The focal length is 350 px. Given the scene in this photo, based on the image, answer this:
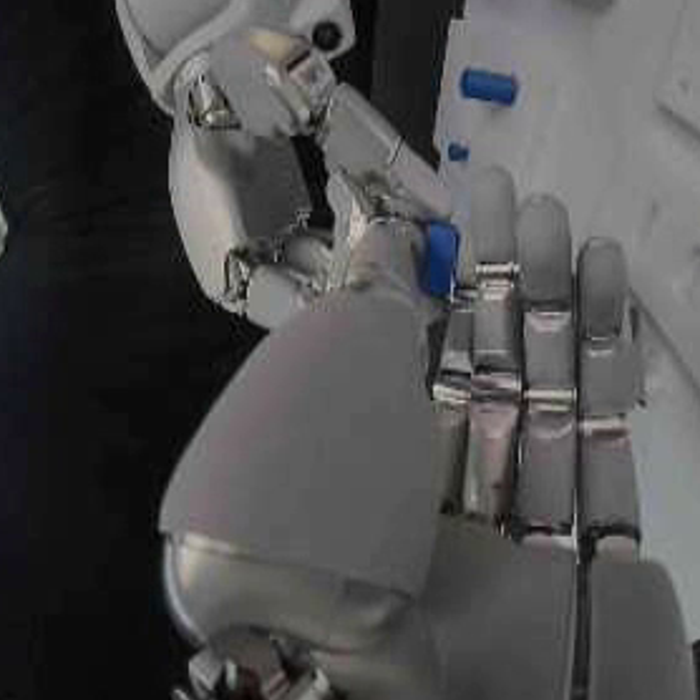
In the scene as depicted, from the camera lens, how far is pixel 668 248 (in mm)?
97

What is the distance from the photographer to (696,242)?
0.272ft

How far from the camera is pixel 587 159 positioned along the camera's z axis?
0.14m

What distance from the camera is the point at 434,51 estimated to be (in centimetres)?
30.3

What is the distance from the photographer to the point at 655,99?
8.6 centimetres

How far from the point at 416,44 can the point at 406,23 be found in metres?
0.05

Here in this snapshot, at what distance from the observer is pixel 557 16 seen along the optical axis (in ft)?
0.43

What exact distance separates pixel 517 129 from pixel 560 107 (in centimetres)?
3.4

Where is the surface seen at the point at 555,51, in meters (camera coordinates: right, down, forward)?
(0.115, -0.137, 0.141)

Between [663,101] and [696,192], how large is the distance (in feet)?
0.11

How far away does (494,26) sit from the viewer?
0.618ft

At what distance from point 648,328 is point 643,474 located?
0.06 meters

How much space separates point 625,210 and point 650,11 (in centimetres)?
7.7

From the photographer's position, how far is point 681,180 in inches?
3.41

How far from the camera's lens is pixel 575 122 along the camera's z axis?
0.460 feet

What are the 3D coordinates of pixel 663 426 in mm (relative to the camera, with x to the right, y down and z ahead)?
(142, 32, 113)

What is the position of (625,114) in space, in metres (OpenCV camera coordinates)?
(0.126, -0.087, 0.108)
